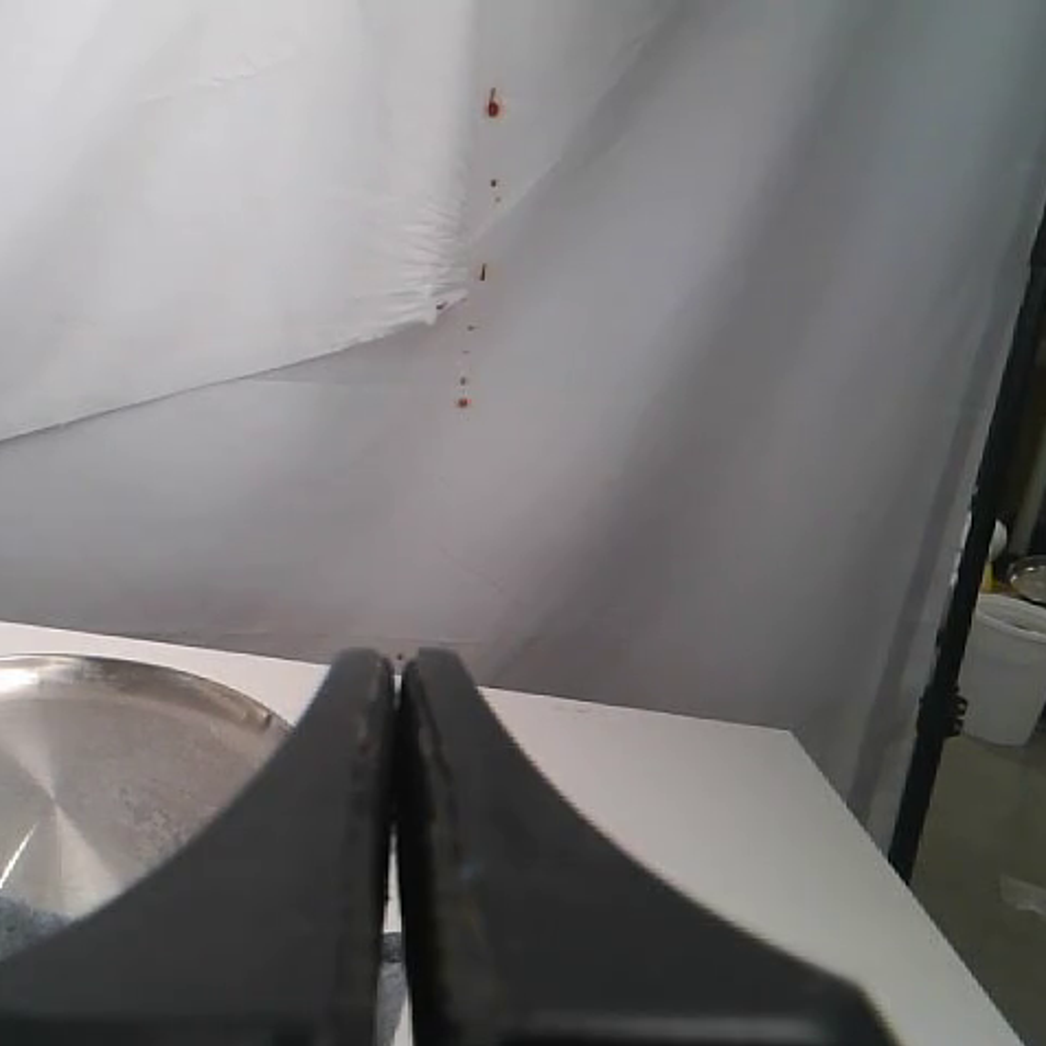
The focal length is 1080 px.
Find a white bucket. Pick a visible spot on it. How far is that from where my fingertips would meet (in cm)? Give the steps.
Where the fingertips would meet: pixel (396, 786), depth: about 12.0 cm
White bucket: pixel (1016, 665), depth: about 251.0 cm
Ahead = object depth - fingertip depth = 251.0 - 12.0 = 239.0 cm
Right of the fingertips: about 145.6 cm
Down from the fingertips: about 38.7 cm
Distance = sqrt(ahead^2 + right^2 + down^2) = sqrt(239.0^2 + 145.6^2 + 38.7^2) = 282.5 cm
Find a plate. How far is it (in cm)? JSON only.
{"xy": [9, 746], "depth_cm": 56.9}
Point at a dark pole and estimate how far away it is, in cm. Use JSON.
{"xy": [990, 505], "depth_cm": 99.5}
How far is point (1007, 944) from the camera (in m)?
1.80
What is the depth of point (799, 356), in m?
1.00
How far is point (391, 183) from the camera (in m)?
0.94
